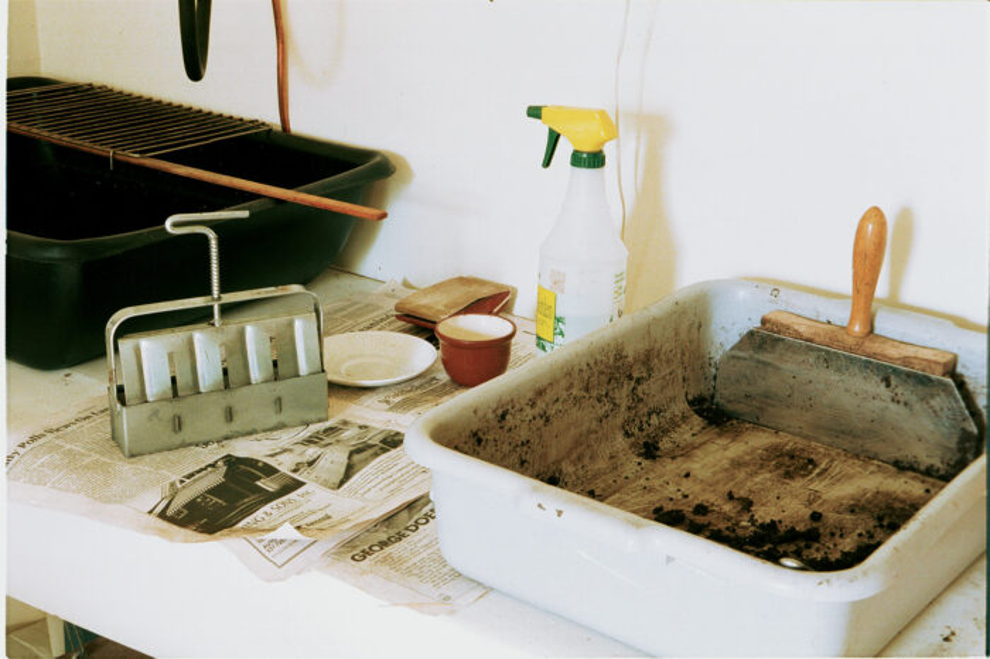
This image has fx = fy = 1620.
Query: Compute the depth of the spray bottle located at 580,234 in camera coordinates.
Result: About 1.72 m
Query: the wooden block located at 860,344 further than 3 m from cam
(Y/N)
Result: N
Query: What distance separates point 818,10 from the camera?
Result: About 1.64 m
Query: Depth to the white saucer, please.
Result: About 1.82 m
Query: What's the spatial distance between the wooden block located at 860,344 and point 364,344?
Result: About 0.56 m
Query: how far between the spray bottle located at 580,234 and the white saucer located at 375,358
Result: About 0.28 m
